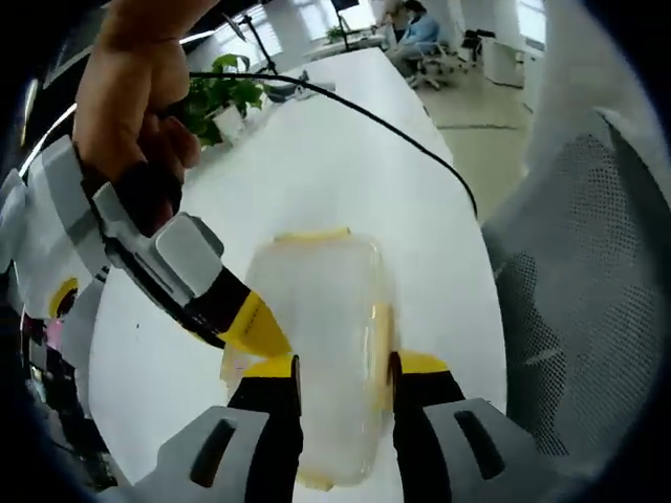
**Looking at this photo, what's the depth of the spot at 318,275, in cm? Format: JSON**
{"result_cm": 22.9}

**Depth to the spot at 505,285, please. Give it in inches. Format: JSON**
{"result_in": 7.0}

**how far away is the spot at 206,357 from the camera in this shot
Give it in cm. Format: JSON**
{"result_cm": 21.9}

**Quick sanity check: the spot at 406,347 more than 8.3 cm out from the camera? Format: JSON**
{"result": true}

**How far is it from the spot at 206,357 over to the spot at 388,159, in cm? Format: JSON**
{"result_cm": 36.9}

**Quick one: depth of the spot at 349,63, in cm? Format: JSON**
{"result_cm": 78.5}

